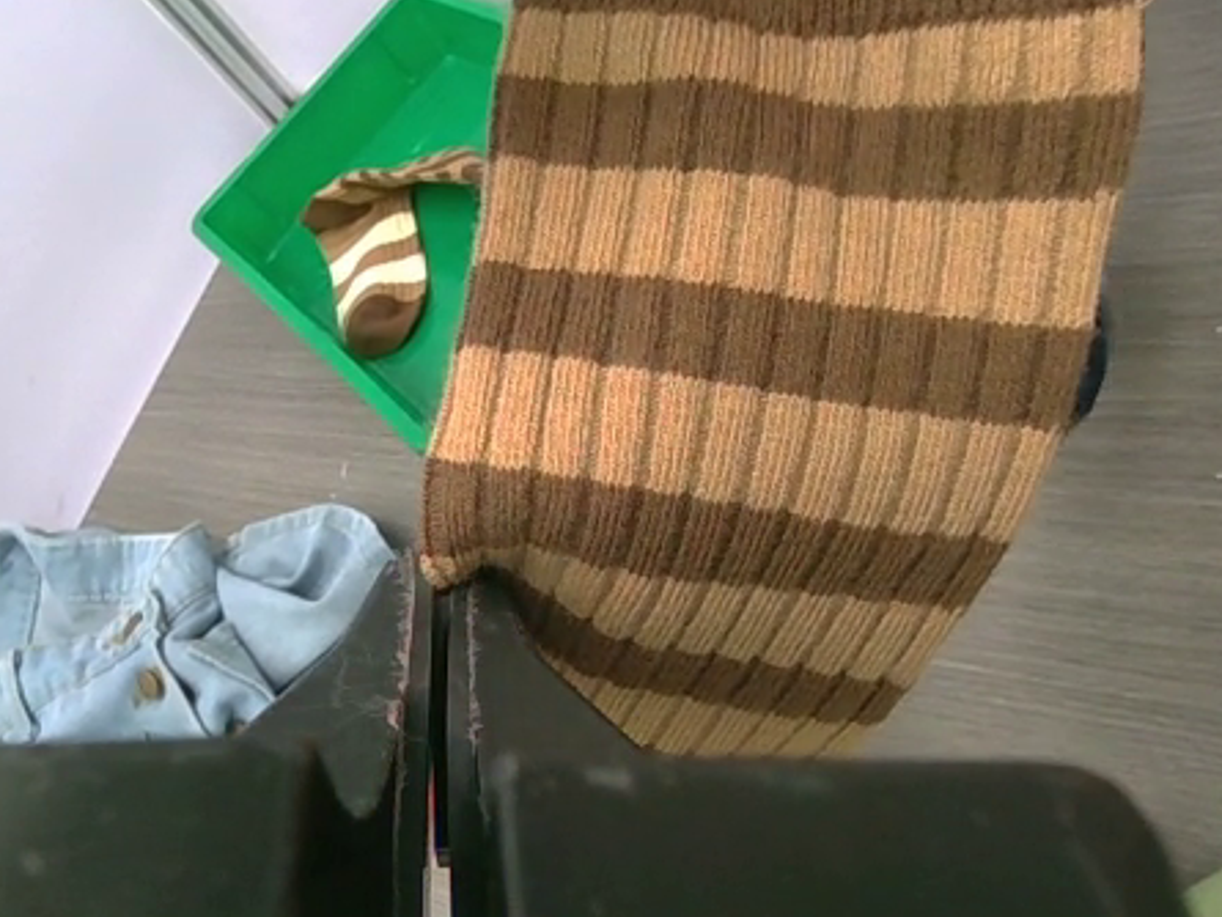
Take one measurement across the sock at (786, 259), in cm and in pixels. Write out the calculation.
True size ≈ 6.9 cm
Opposite edges: (486, 205), (1094, 315)
Size in the image = sqrt((1094 - 486)^2 + (315 - 205)^2) = 618 px
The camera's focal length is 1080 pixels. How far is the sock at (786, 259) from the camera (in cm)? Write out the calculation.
Distance = focal length * true size / size in the image = 1080 * 6.9 / 618 = 12.1 cm
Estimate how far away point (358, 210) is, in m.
0.747
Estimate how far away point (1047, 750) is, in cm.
37.3
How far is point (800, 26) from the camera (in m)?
0.120
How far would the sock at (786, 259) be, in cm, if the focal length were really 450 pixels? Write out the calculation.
Distance = focal length * true size / size in the image = 450 * 6.9 / 618 = 5.0 cm
